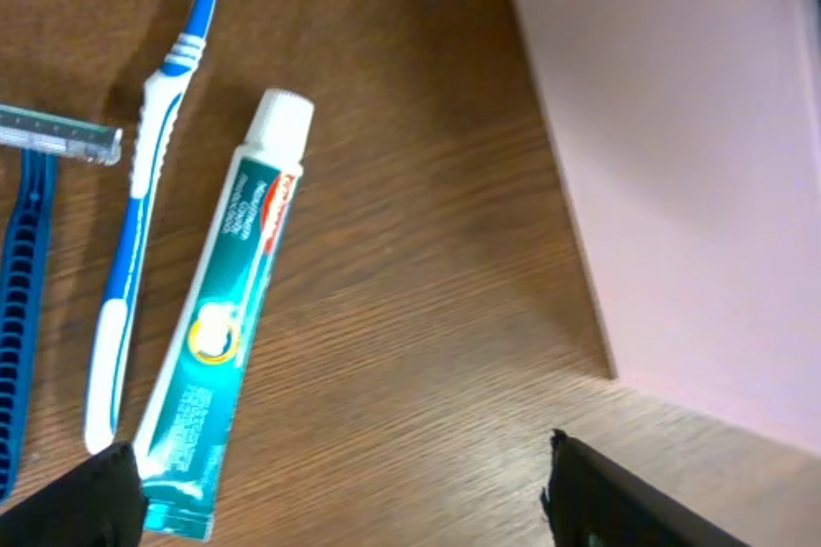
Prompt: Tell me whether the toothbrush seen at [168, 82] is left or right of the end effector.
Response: Left

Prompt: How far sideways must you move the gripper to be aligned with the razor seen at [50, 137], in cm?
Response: Left by 7.9cm

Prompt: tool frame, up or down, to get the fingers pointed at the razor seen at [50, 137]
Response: Up

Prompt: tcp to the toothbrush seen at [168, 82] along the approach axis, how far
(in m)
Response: Roughly 0.096m

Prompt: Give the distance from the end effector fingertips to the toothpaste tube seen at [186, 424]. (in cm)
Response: Roughly 8.4cm

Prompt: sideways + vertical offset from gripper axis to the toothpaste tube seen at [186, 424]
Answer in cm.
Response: Left by 4.9cm, down by 3.9cm

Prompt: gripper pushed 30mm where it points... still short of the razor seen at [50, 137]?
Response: Yep

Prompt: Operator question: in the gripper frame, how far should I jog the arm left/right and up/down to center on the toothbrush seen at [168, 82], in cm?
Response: Left by 5.3cm, up by 5.6cm

